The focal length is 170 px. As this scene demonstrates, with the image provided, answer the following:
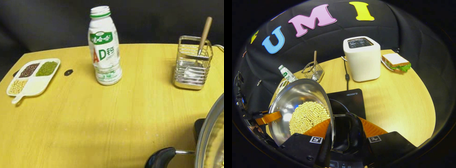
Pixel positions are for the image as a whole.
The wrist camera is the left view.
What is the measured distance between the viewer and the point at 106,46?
0.346 metres

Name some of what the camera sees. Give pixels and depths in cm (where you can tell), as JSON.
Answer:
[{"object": "milk bottle", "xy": [104, 47], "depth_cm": 34.7}, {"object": "wire cutlery rack", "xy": [193, 63]}]

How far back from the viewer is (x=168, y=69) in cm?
43.4

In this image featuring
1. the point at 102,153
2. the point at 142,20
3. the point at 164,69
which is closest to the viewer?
the point at 102,153

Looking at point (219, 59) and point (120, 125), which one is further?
point (219, 59)

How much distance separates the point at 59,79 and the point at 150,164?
0.415 meters

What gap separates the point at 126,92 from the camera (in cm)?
39.0

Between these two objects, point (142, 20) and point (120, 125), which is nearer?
point (120, 125)

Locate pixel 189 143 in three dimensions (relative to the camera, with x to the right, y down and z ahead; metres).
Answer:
(0.133, 0.123, 0.254)

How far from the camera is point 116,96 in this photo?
15.28 inches

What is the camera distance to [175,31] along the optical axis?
0.612 meters

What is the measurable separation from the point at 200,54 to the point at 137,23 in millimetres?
348

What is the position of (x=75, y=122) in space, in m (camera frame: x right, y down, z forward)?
(-0.084, 0.089, 0.347)

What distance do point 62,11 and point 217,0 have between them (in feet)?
1.965

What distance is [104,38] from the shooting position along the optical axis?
334mm

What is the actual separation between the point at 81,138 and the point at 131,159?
0.111 metres

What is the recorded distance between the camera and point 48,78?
1.506 ft

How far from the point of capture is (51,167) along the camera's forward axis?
0.270 metres
